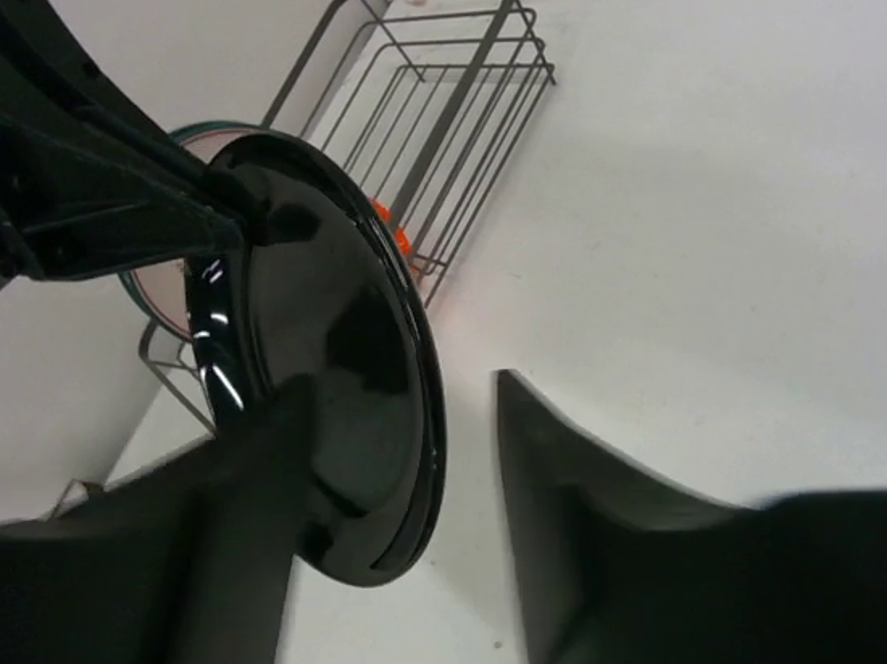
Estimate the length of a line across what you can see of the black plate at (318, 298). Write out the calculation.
Actual size: about 14.2 cm
Edge pixels: (250, 135), (384, 583)
Size in the image = sqrt((384 - 250)^2 + (583 - 135)^2) = 468 px
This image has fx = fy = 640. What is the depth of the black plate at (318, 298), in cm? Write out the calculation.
Distance = focal length * actual size / size in the image = 640 * 14.2 / 468 = 19.4 cm
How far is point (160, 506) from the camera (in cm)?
7.4
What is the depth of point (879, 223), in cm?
34.2
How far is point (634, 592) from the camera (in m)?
0.050
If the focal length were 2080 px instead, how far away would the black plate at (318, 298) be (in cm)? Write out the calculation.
Distance = focal length * actual size / size in the image = 2080 * 14.2 / 468 = 63.1 cm
